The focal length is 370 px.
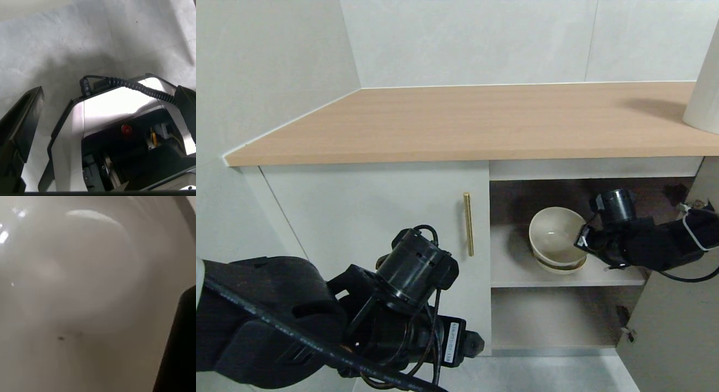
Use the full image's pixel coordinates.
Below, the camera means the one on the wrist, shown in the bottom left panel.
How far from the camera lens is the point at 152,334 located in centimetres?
17.0

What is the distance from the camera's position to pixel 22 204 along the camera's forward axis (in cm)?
19.2

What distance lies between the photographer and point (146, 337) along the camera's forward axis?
17.2 cm

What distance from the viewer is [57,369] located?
0.638 ft

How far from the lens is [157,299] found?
0.551 feet

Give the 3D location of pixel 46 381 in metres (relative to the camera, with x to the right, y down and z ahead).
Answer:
(-0.024, 0.043, 0.193)

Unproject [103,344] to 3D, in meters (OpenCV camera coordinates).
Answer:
(0.003, 0.025, 0.188)

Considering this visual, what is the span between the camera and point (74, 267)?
190 mm

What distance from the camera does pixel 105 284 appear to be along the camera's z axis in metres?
0.185

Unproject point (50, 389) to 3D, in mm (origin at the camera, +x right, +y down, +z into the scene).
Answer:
(-22, 47, 191)

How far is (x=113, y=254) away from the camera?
180 millimetres

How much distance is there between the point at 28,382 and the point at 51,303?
40 mm

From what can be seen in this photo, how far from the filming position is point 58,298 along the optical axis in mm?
197

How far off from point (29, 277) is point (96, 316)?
0.040 metres

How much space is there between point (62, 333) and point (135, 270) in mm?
52
